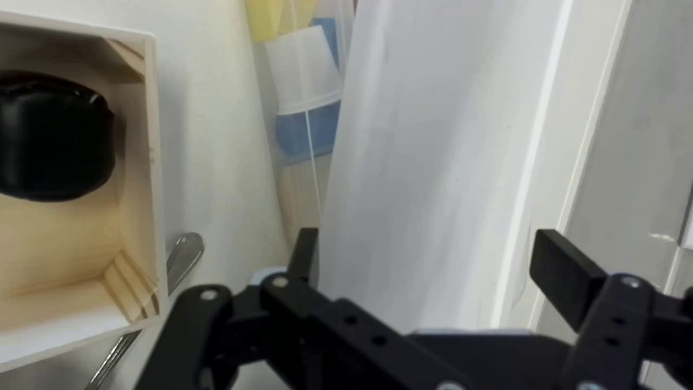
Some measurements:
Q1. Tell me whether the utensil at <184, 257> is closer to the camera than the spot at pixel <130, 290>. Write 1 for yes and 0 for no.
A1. 0

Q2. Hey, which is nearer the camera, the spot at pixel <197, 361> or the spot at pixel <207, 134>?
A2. The spot at pixel <197, 361>

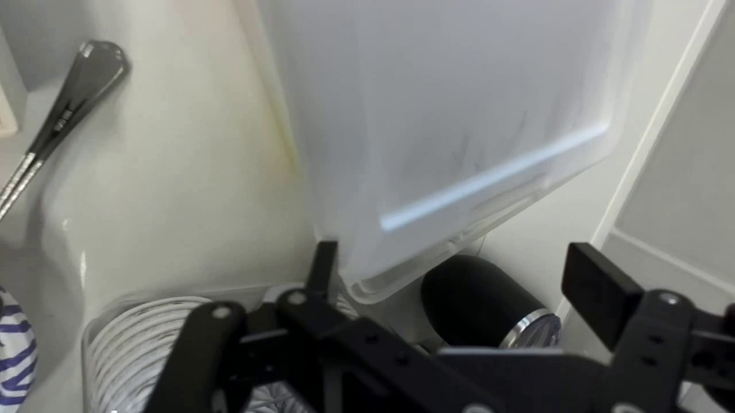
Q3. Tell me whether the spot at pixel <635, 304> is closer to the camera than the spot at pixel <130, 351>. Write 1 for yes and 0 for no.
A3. 1

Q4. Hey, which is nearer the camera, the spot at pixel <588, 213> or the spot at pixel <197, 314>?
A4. The spot at pixel <197, 314>

